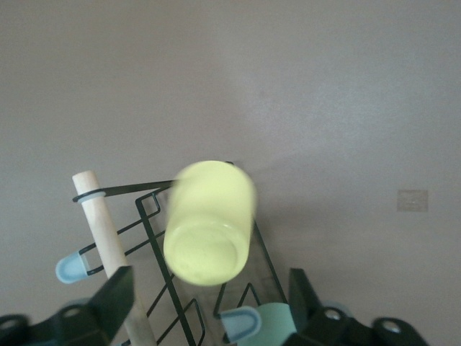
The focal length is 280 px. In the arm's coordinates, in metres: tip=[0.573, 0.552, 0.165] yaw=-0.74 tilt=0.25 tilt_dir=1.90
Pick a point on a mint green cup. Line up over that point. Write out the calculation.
Mint green cup: pixel (277, 326)
Where the gripper would land: (213, 275)
Gap right in the image ≈ 0.032 m
Gap up in the image ≈ -0.084 m
Image right, in the arm's axes = (cos(yaw), sin(yaw)) = (cos(-0.74), sin(-0.74)) = (0.738, -0.674)
Image up, in the arm's axes = (-sin(yaw), cos(yaw)) = (0.674, 0.738)
Move = gap right * image right + gap up * image up = 0.032 * (0.738, -0.674) + (-0.084) * (0.674, 0.738) = (-0.033, -0.084) m
Target = tip + move = (0.573, 0.552) + (-0.033, -0.084) = (0.540, 0.468) m
Distance to move = sqrt((-0.033)^2 + (-0.084)^2) = 0.090 m
Already lined up (within 0.02 m)? 0.090 >= 0.02, so no
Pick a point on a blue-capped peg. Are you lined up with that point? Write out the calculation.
Blue-capped peg: pixel (240, 323)
Where the gripper would land: (213, 275)
Gap right in the image ≈ 0.012 m
Gap up in the image ≈ -0.037 m
Image right, in the arm's axes = (cos(yaw), sin(yaw)) = (cos(-0.74), sin(-0.74)) = (0.738, -0.674)
Image up, in the arm's axes = (-sin(yaw), cos(yaw)) = (0.674, 0.738)
Move = gap right * image right + gap up * image up = 0.012 * (0.738, -0.674) + (-0.037) * (0.674, 0.738) = (-0.016, -0.035) m
Target = tip + move = (0.573, 0.552) + (-0.016, -0.035) = (0.557, 0.517) m
Distance to move = sqrt((-0.016)^2 + (-0.035)^2) = 0.038 m
Lined up (within 0.02 m)? 0.038 >= 0.02, so no
